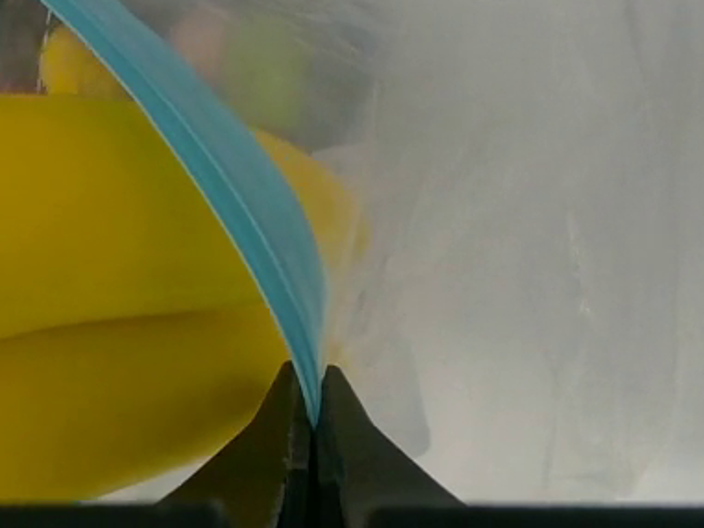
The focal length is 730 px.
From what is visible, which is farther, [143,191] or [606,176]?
[606,176]

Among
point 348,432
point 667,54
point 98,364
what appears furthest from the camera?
point 667,54

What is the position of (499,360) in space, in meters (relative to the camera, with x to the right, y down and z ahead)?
(0.075, 0.050, 0.370)

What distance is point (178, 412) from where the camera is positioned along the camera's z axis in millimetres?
133

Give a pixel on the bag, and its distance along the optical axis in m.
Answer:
(518, 205), 0.361 m

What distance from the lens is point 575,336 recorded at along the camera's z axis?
361 millimetres

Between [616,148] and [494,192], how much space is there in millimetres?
61

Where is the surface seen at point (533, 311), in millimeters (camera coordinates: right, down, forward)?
(90, 24, 364)

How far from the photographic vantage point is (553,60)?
1.169ft

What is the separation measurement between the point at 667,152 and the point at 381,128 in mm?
134

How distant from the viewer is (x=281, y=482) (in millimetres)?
84

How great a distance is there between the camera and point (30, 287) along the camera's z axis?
112mm

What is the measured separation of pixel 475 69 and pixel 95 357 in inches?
11.02

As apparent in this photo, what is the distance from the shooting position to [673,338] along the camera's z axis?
1.124 feet

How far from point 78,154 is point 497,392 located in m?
0.29

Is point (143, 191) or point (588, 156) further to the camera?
point (588, 156)

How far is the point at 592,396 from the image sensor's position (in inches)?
14.14

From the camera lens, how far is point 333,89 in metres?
0.34
